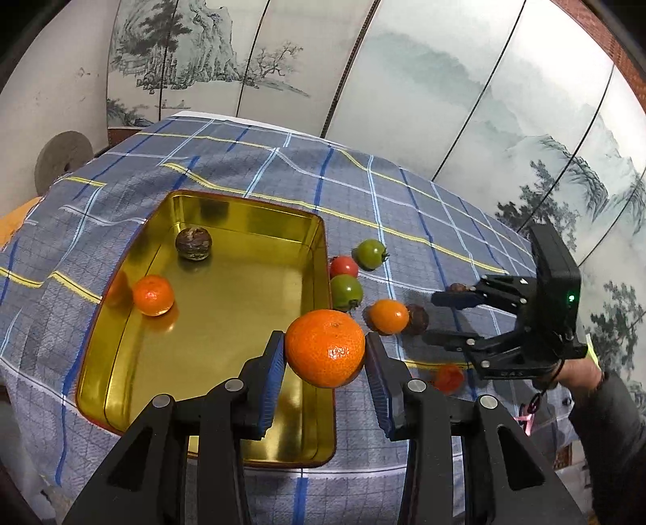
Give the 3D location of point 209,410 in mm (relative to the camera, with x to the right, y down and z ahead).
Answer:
(-33, 40, 59)

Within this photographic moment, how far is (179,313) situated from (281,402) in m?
0.12

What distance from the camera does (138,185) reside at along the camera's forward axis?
241mm

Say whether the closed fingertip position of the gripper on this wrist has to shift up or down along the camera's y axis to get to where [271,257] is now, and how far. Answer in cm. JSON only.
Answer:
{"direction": "up", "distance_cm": 5.2}

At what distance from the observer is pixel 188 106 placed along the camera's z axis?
0.92 metres

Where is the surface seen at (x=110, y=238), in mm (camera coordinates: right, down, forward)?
(-233, -38, 196)

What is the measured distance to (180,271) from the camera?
220 millimetres

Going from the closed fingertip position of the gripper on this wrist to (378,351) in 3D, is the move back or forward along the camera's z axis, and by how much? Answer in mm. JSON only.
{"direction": "back", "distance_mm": 33}

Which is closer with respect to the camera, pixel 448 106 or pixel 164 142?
pixel 164 142

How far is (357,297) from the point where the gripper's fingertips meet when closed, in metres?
0.11

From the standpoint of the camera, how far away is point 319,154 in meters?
0.44

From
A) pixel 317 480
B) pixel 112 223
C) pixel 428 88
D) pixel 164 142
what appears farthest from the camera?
pixel 428 88

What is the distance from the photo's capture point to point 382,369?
85 mm

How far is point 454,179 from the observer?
0.89 m

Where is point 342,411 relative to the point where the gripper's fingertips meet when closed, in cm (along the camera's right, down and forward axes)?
(1.6, 8.1, 5.4)

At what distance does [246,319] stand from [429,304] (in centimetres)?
22.4

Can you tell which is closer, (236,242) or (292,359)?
(292,359)

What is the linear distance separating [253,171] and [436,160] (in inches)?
32.24

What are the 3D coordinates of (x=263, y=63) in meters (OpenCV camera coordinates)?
(-0.259, -0.898, 0.758)

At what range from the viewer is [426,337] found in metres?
0.22

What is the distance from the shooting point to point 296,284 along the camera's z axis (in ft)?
0.85

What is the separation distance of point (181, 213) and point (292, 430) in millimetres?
248

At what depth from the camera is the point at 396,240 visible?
371 millimetres

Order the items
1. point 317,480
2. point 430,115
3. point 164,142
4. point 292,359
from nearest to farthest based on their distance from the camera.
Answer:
point 292,359, point 317,480, point 164,142, point 430,115

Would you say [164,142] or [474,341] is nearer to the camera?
[474,341]

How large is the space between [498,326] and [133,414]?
472 millimetres

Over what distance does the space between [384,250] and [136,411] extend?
30.4cm
